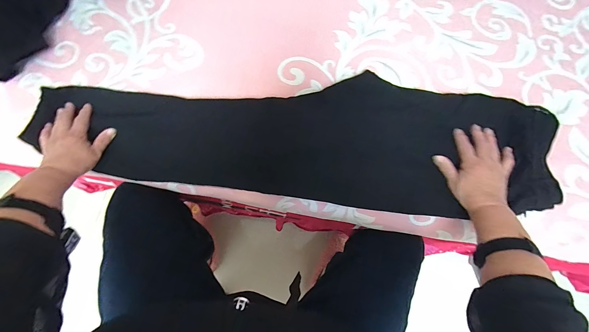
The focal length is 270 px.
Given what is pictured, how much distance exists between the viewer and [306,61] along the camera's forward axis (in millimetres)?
539

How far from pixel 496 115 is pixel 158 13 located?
70.4cm

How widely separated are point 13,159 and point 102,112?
0.668 m

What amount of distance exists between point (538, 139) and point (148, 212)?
0.737 m

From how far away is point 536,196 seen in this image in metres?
0.433

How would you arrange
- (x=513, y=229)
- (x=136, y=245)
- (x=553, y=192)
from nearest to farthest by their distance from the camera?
1. (x=513, y=229)
2. (x=553, y=192)
3. (x=136, y=245)

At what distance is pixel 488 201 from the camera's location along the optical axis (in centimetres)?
42.3

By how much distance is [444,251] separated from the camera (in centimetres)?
63.9

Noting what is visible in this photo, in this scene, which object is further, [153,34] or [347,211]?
[153,34]

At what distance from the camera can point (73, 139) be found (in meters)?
0.461

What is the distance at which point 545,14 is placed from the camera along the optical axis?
1.893 ft

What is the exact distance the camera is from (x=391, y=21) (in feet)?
1.824

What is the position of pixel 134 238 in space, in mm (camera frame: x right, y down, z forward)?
(-304, 138, 510)

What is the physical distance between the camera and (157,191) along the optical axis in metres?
0.567

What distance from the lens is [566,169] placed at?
1.595 ft

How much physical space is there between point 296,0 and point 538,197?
580mm

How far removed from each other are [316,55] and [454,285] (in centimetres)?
52.6

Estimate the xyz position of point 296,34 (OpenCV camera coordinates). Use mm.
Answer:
(4, -269, 552)

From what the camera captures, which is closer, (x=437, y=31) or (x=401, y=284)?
(x=401, y=284)

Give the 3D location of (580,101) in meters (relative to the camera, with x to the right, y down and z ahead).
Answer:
(0.554, -0.124, 0.520)

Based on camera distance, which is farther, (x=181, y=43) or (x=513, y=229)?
(x=181, y=43)

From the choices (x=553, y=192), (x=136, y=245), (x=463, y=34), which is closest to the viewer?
(x=553, y=192)

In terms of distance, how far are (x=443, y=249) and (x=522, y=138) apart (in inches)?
11.49
